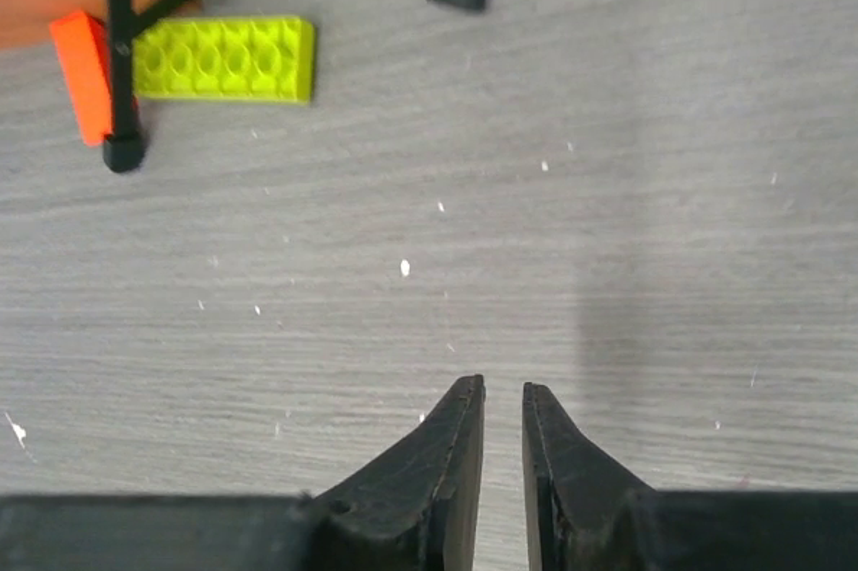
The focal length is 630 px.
Estimate how far the lime-green toy brick sits to the left or right of the gripper tips.
a) 12.1 cm right b) 12.1 cm left
b
What's the horizontal offset of the orange block at [77, 29] from the tool tip in this view?
a) 19.7 cm right b) 19.7 cm left
b
How deep is the lime-green toy brick relative to the fingertips, in the gripper's pointing direction?
a) 17.7 cm b) 27.5 cm
a
How far must you still advance to be level with the orange block at [77, 29]?
a) 107.6 cm b) 35.3 cm c) 20.2 cm d) 61.6 cm
c
